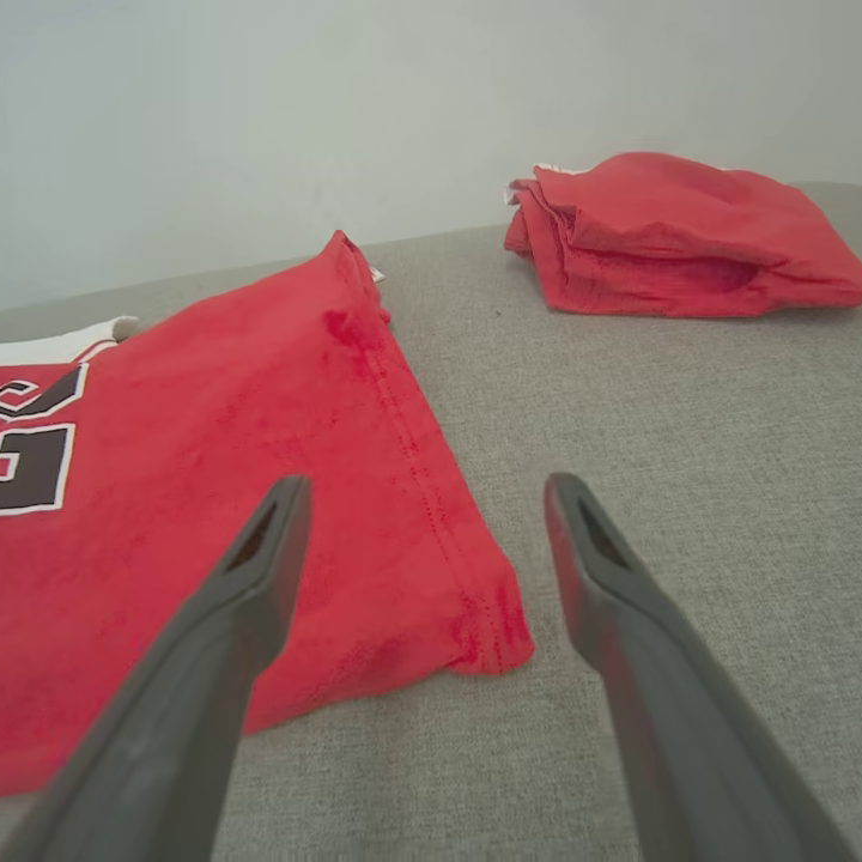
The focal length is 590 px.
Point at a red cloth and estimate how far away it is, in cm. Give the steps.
Location: (669, 237)
Edge pixels: (509, 229), (842, 241)
Size in pixels = √((842 − 509)² + (241 − 229)²) = 333 px
Actual size ≈ 15.7 cm
Depth = focal length × actual size ÷ size in pixels = 590 × 15.7 ÷ 333 = 27.8 cm
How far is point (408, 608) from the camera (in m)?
0.17
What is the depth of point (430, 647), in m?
0.16
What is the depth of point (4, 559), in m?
0.20
